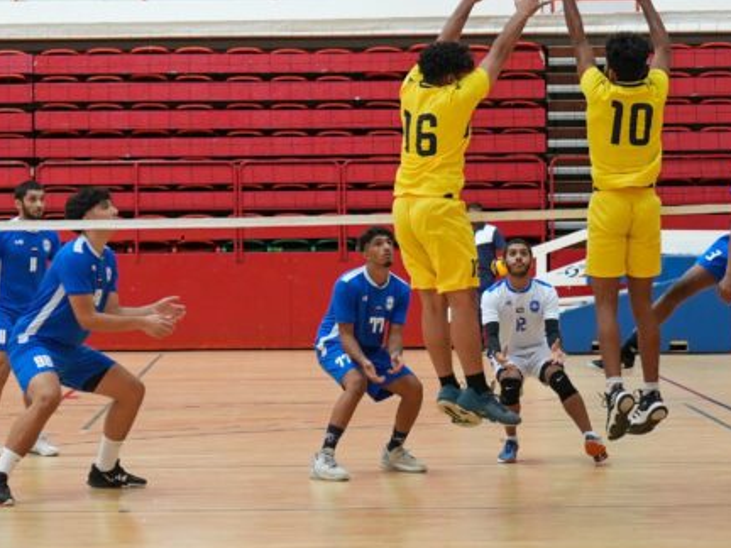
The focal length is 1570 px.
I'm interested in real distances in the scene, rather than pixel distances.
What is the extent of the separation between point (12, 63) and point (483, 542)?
1419 centimetres

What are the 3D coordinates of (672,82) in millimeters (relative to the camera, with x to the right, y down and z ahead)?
(3826, -2399, 19855)

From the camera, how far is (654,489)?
27.4 ft

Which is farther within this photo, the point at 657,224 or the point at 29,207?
the point at 29,207

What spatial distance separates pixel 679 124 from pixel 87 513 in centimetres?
1374

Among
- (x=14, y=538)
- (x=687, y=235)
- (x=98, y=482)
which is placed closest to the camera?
(x=14, y=538)

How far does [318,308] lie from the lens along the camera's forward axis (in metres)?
18.9

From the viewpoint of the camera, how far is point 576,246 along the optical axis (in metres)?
19.8

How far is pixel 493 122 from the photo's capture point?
19974mm

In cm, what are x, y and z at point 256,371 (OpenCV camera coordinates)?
(-113, 100, 1621)

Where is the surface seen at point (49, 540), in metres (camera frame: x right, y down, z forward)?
(-1.40, 1.18, 6.93)

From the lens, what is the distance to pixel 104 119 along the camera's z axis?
1969 cm

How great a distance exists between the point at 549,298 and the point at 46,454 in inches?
130

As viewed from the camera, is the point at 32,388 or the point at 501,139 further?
the point at 501,139

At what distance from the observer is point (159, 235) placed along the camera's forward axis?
19.7 metres

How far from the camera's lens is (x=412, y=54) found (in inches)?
777

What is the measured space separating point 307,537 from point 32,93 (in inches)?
536

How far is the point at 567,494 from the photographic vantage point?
8220 mm

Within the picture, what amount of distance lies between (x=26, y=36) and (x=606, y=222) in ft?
42.2

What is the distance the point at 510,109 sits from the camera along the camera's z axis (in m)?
20.0

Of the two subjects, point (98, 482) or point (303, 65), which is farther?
point (303, 65)

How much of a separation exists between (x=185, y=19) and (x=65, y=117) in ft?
6.45

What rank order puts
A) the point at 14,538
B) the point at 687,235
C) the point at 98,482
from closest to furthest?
the point at 14,538, the point at 98,482, the point at 687,235
